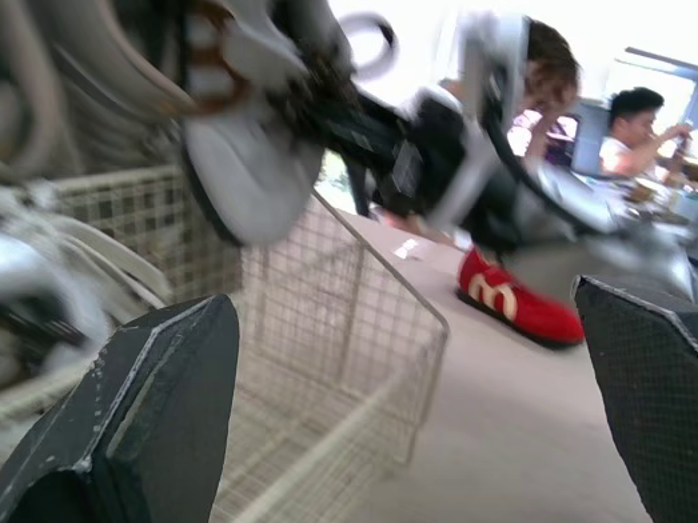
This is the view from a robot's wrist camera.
What's the range from the camera to the spot at (84, 6)? Give it in cm. Answer: Maybe 21.2 centimeters.
What is the range offset of the spot at (232, 239) behind the spot at (670, 339)? Give it in cm. Answer: It's 19.4 centimeters deeper.
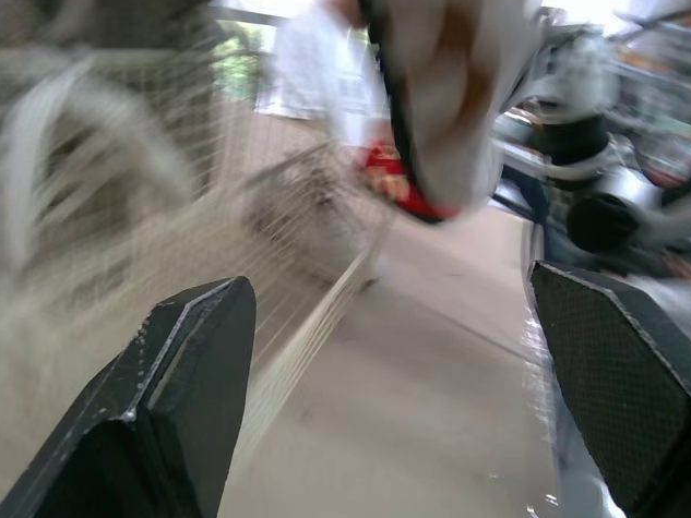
What's the range from the camera to the spot at (665, 200)? Give it in cm. Answer: Maybe 34.1 centimeters.
What is the range offset of the spot at (653, 187) behind the spot at (94, 399)? Give it in cm. Answer: It's 28.9 centimeters deeper.
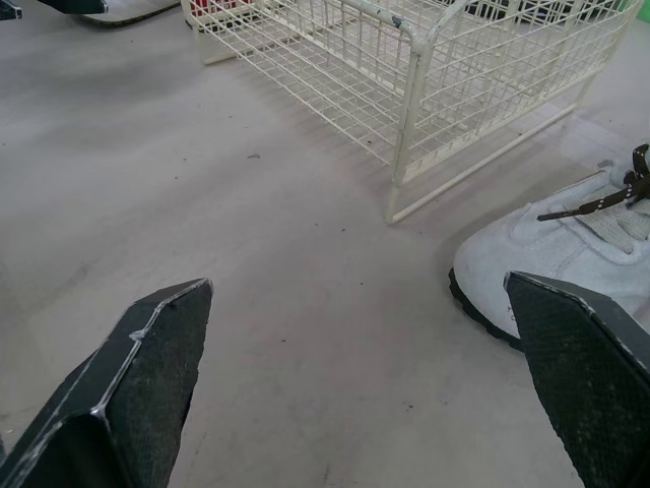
What's the range from the camera to the spot at (118, 282)? Give it in cm. Answer: Maybe 20.5 centimeters.
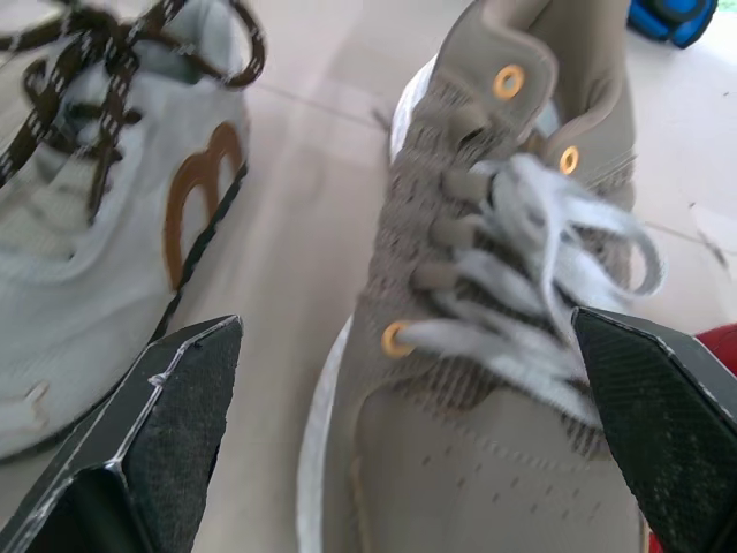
What's the range from the camera to the spot at (251, 300)? Give it in cm. Answer: Maybe 16.6 centimeters.
